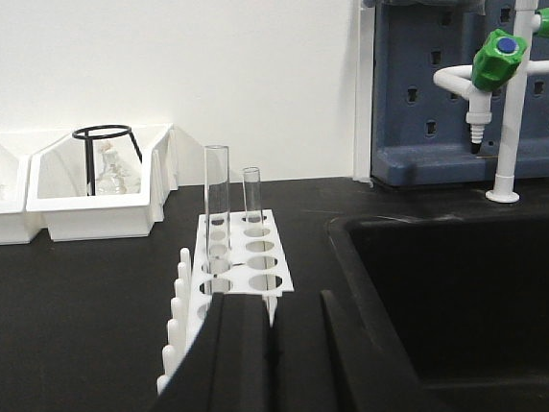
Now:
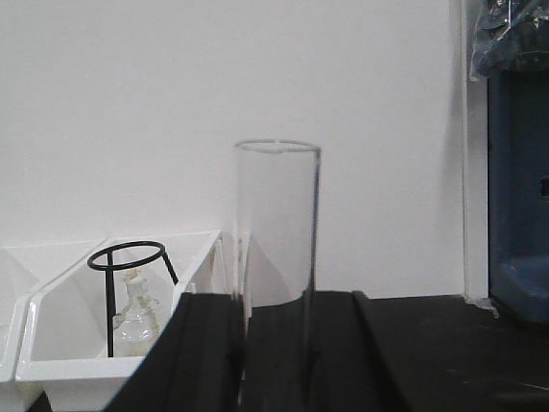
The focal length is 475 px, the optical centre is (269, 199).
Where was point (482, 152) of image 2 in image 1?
[369, 67]
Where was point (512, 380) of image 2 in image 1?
[371, 215]
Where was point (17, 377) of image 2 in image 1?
[28, 209]
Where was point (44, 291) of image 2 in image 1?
[40, 153]
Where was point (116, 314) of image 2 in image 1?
[95, 176]
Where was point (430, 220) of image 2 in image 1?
[332, 119]
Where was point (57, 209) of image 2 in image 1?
[34, 102]
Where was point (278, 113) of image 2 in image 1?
[220, 29]
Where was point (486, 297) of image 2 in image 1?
[367, 176]
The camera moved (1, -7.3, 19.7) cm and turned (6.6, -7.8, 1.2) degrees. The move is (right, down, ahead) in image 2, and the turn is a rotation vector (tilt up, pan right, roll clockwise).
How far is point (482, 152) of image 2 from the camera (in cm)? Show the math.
Match in image 1: (369, 67)
Lens distortion: small
Corrected for the turn = (369, 67) rotated by (-6.6, 7.8, -1.2) degrees = (433, 118)
Parallax in x = 433 - 482 = -49 px
Pixels from centre = 433 - 269 = 164 px
Depth = (focal length × move right - pixels from centre × move ahead) / parallax = (475 × 1 - 164 × 19.7) / (-49) = (475 - 3230.8) / (-49) = -2755.8 / (-49) = 56.2 cm
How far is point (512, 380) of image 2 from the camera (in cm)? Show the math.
Match in image 1: (371, 215)
Lens distortion: small
Corrected for the turn = (371, 215) rotated by (-6.6, 7.8, -1.2) degrees = (444, 269)
Parallax in y = 269 - 380 = -111 px
Pixels from centre = 269 - 199 = 70 px
Depth = (focal length × move down - pixels from centre × move ahead) / parallax = (475 × (-7.3) - 70 × 19.7) / (-111) = (-3467.5 - 1379) / (-111) = -4846.5 / (-111) = 43.7 cm
